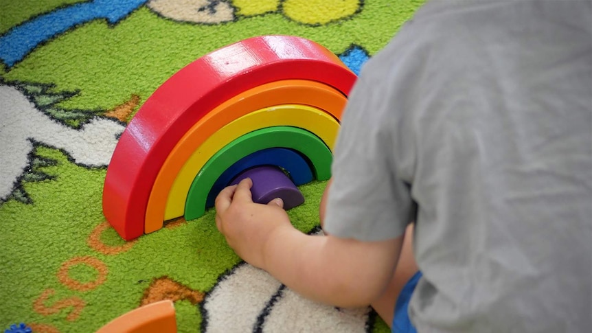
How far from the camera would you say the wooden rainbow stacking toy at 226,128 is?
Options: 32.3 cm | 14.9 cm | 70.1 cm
70.1 cm
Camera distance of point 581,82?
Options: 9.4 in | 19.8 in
19.8 in
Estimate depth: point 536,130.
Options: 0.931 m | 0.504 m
0.504 m
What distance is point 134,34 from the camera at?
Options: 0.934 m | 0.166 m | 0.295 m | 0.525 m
0.934 m
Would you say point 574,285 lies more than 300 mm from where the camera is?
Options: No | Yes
Yes
